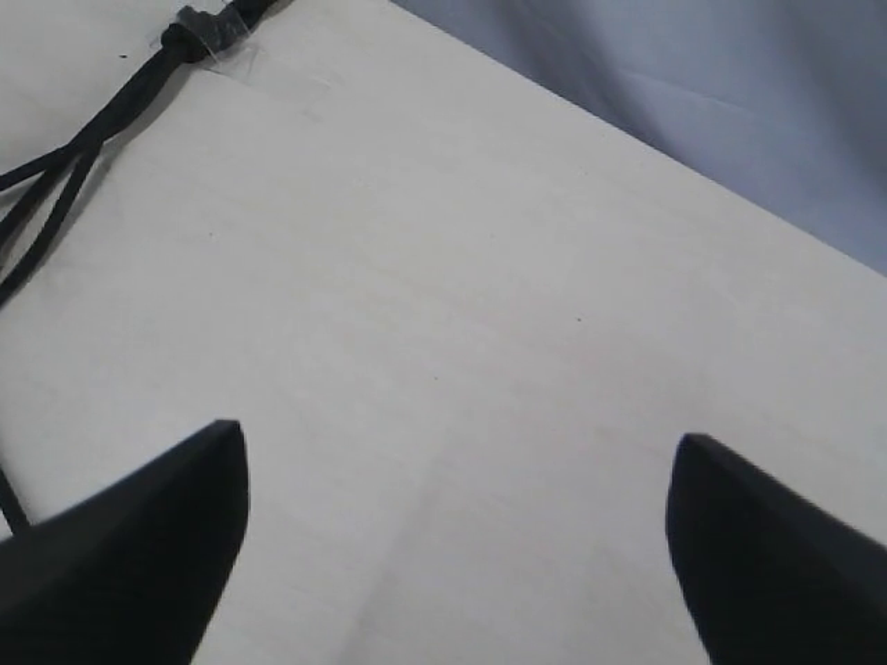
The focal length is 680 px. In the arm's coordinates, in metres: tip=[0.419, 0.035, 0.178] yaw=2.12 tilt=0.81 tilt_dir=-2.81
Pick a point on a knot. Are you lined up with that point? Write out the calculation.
Knot: at (209, 33)
Going straight down, the gripper lands at: (331, 568)
Error right in the image: about -0.091 m
Error up in the image: about 0.281 m
Image right, in the arm's axes = (cos(yaw), sin(yaw)) = (cos(2.12), sin(2.12)) = (-0.522, 0.853)
Image up, in the arm's axes = (-sin(yaw), cos(yaw)) = (-0.853, -0.522)
Move = error right * image right + error up * image up = -0.091 * (-0.522, 0.853) + 0.281 * (-0.853, -0.522) = (-0.192, -0.224) m
New position = tip + move = (0.419, 0.035) + (-0.192, -0.224) = (0.227, -0.189) m
Length of the move = sqrt((-0.192)^2 + (-0.224)^2) = 0.295 m
Lined up (within 0.02 m)? 0.295 >= 0.02, so no
